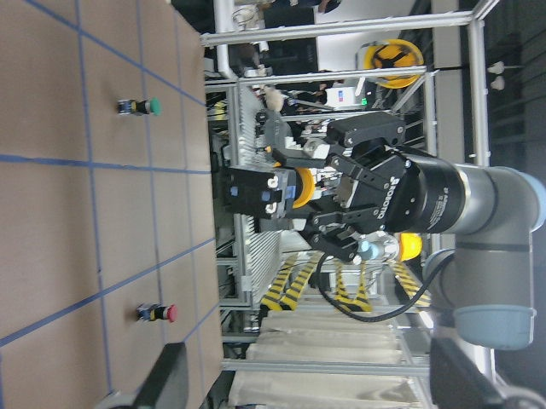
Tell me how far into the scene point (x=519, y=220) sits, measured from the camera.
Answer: Looks like 0.375 m.
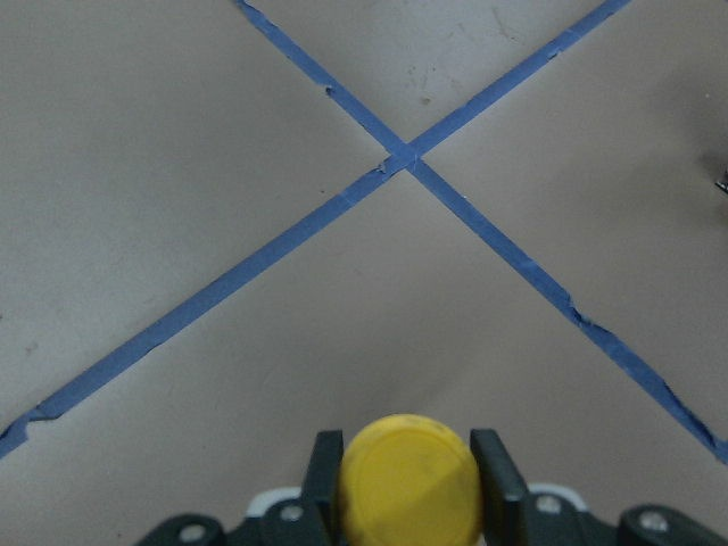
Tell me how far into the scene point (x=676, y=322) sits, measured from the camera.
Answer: Looks like 0.235 m.
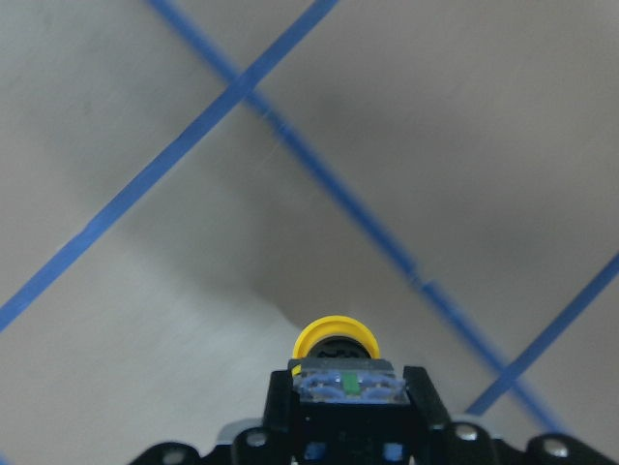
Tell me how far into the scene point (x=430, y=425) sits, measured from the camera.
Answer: Looks like 0.119 m.
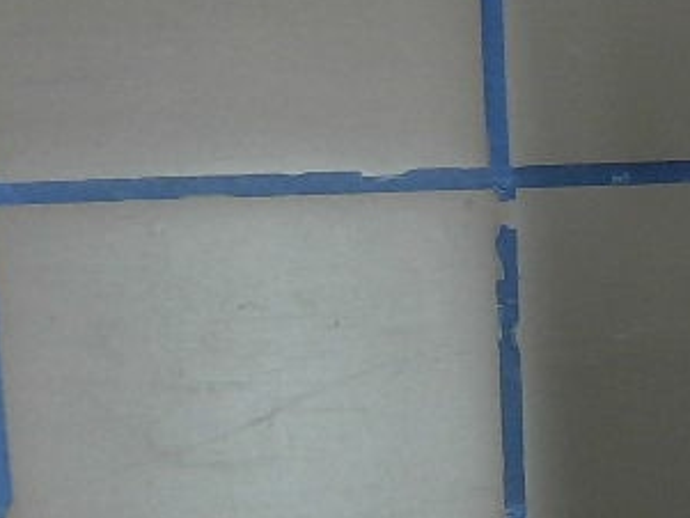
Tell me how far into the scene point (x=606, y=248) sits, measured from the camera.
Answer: Looks like 0.468 m.
